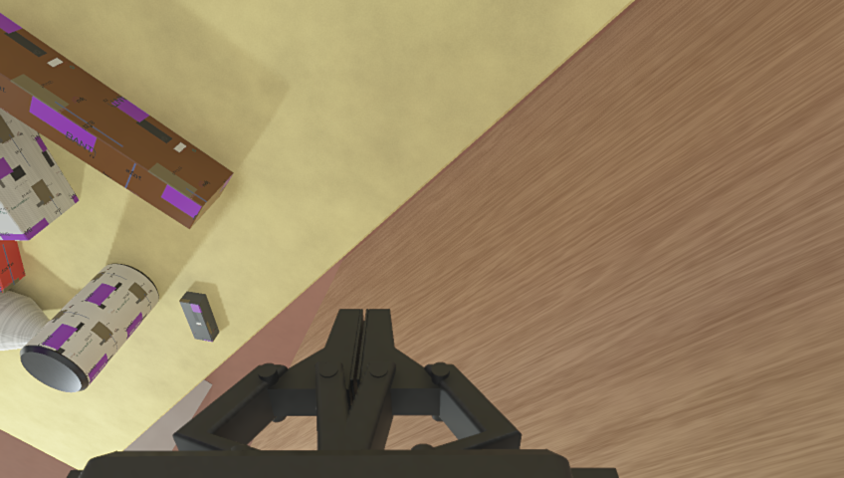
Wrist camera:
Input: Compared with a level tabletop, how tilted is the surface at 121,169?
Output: 0°
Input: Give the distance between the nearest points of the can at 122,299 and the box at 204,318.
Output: 3 centimetres
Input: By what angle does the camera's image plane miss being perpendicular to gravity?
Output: 40°
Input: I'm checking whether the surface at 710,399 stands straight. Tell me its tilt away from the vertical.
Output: 0°
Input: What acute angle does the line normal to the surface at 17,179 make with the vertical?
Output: 90°
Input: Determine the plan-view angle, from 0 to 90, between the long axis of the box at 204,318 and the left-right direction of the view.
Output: 90°
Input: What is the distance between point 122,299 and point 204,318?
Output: 8 centimetres
